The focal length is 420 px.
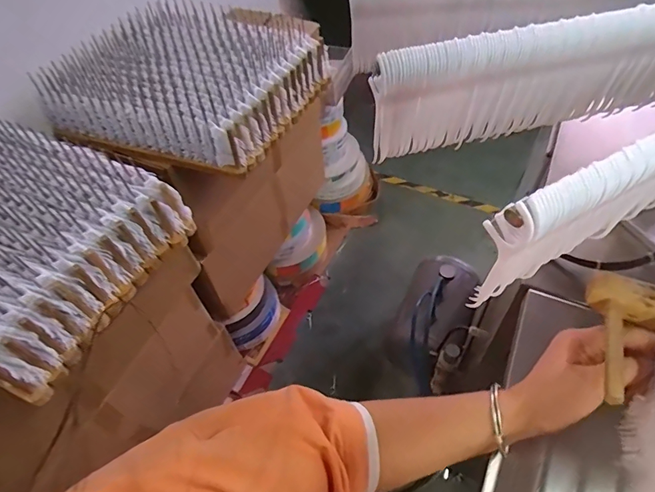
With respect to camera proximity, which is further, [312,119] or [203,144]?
[312,119]

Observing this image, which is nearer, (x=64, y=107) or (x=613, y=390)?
(x=613, y=390)

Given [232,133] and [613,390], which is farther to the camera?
[232,133]

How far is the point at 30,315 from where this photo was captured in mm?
572

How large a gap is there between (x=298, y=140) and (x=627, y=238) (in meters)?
0.961

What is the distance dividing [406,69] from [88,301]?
0.595 meters

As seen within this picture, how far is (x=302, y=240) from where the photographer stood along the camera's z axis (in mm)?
1645

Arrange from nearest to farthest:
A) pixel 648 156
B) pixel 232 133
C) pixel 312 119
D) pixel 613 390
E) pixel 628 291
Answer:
pixel 648 156 < pixel 613 390 < pixel 628 291 < pixel 232 133 < pixel 312 119

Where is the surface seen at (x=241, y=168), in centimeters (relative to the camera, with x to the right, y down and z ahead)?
(-17.1, -15.5, 85.9)

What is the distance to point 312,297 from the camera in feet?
5.354

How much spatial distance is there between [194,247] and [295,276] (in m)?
0.624

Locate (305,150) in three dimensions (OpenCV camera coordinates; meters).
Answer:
(-0.068, -0.302, 1.352)

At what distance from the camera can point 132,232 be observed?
667 millimetres

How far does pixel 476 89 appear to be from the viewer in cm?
23.2

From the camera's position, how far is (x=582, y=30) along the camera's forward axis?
0.218 meters

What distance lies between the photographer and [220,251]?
1.257 meters

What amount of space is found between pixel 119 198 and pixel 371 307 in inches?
42.15

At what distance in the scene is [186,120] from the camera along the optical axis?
83.3 centimetres

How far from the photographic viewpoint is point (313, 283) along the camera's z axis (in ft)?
5.457

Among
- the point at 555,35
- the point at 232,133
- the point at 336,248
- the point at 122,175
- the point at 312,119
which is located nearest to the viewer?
the point at 555,35

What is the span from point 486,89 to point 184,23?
100.8 cm

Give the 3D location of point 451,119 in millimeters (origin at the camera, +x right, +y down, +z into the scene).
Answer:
(74, -75, 250)

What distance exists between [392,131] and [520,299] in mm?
342
